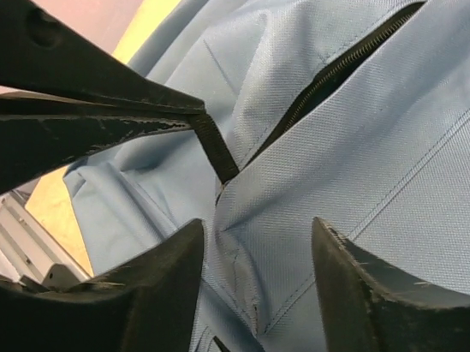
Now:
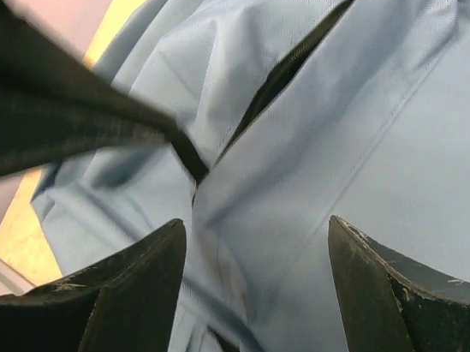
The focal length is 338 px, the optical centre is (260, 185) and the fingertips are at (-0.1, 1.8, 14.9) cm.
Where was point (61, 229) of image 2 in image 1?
[89, 207]
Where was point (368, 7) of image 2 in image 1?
[435, 15]
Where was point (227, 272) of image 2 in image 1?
[242, 280]
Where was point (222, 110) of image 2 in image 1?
[260, 110]
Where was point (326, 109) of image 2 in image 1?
[374, 120]
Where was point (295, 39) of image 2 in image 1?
[349, 42]
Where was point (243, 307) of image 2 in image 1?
[254, 320]
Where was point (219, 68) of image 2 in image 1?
[263, 64]
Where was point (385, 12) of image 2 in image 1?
[454, 22]
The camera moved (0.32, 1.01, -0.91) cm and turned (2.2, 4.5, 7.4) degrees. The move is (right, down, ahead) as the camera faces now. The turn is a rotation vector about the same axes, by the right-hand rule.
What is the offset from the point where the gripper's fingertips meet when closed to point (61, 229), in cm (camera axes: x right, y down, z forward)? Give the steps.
Match in image 1: (89, 207)
Lens distortion: small
Without the rotation = (89, 207) rotated by (-2.2, -4.5, -7.4) degrees = (59, 246)
Disparity in y = 246 - 229 = 17 px
Pixels from centre = 246 - 185 = 61 px
Depth = (focal length * move down - pixels from centre * move ahead) / disparity = (338 * 1.01 - 61 * (-0.91)) / 17 = (341.38 - (-55.51)) / 17 = 396.89 / 17 = 23.3 cm
Right of the camera ~ -13.9 cm
Down from the camera ~ 3.1 cm
From the fingertips = (right, down, depth) - fingertips = (-13.9, 3.1, 23.3) - (-0.1, 1.8, 14.9) = (-13.8, 1.3, 8.4) cm
If I closed now, would that point be between the fingertips? no
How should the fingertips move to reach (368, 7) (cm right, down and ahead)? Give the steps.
Match in image 1: (435, 15)
Lens distortion: small, but there's too little parallax to triangulate reliably
Depth ~ 18.0 cm
Right of the camera = (x - centre x) * depth / focal length = (368 - 260) * 18.0 / 338 = 5.8 cm
Down from the camera = (y - centre y) * depth / focal length = (7 - 185) * 18.0 / 338 = -9.5 cm
From the fingertips = (right, down, depth) - fingertips = (5.8, -9.5, 18.0) - (-0.1, 1.8, 14.9) = (5.9, -11.3, 3.1) cm
If I closed now, would that point be between the fingertips? no
